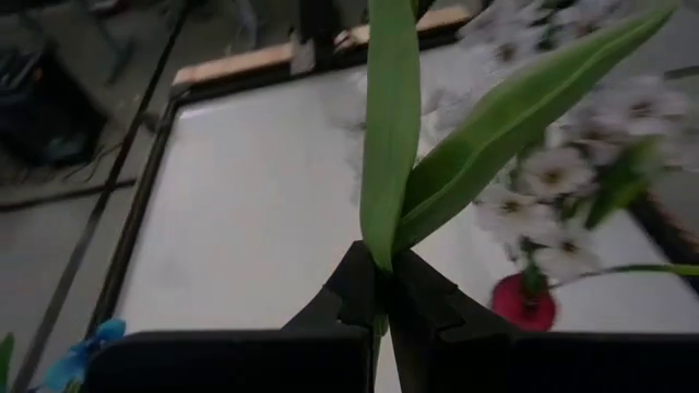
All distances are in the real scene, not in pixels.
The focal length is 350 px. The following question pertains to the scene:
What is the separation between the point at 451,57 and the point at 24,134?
247.6 centimetres

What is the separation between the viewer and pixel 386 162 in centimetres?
9.4

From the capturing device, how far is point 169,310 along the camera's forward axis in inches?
19.17

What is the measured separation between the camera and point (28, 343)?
57.53 inches

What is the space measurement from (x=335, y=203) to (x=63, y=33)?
15.302 feet

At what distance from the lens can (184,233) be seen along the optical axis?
0.571 m

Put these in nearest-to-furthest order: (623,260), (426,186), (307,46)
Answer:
(426,186) < (623,260) < (307,46)

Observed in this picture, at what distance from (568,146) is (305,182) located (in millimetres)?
444

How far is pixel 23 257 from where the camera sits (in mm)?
1781

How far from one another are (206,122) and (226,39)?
2583mm

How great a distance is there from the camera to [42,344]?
1449mm

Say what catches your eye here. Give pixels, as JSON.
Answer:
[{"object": "red vase", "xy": [524, 306]}]

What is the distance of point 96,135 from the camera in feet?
7.599

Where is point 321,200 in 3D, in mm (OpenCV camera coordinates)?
(-48, 1, 564)

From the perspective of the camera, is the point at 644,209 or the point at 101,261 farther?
the point at 101,261

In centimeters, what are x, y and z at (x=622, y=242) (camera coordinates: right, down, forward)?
(33.7, 5.4, 43.6)

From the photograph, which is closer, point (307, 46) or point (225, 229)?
point (225, 229)

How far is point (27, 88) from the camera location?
74.69 inches
